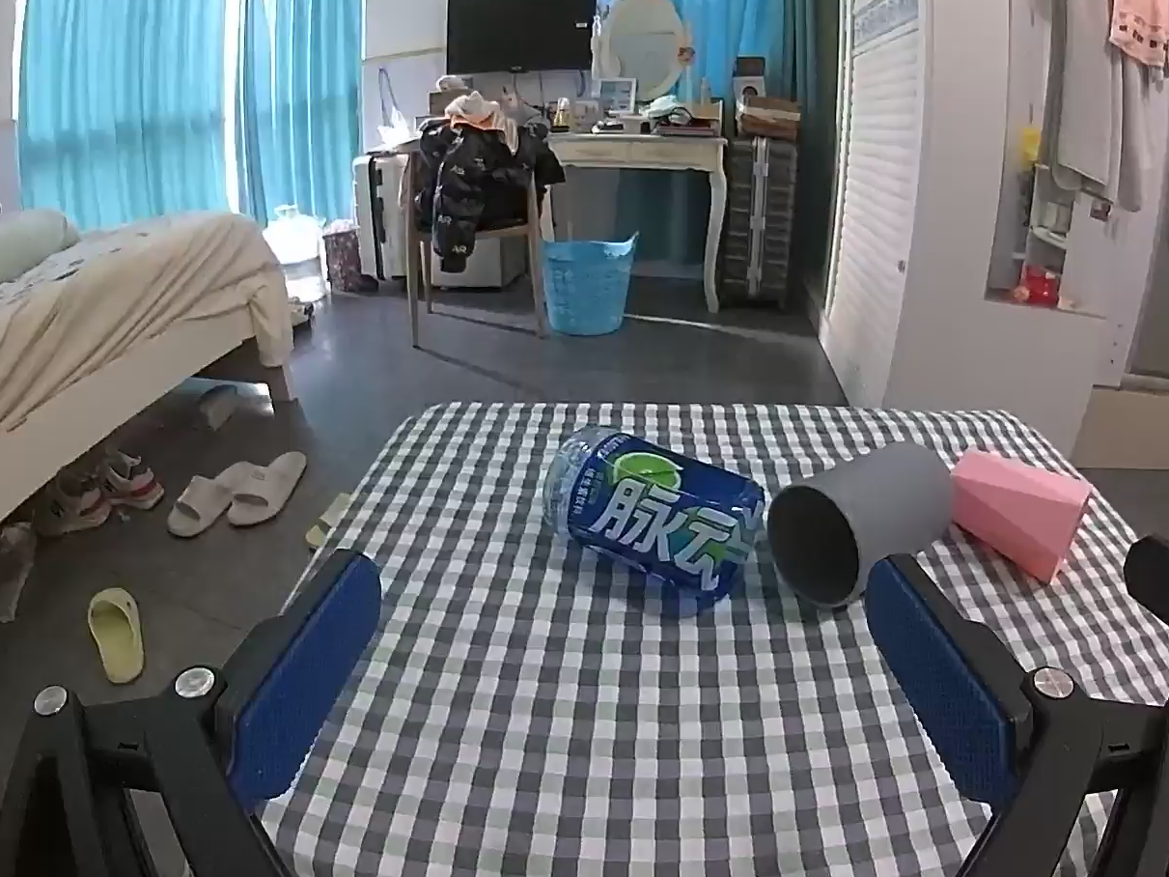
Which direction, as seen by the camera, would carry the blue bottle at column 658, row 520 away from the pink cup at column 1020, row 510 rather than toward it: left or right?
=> left
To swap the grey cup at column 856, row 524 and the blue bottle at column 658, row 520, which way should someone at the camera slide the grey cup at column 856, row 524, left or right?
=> left
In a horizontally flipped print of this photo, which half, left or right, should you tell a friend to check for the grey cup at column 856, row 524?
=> left
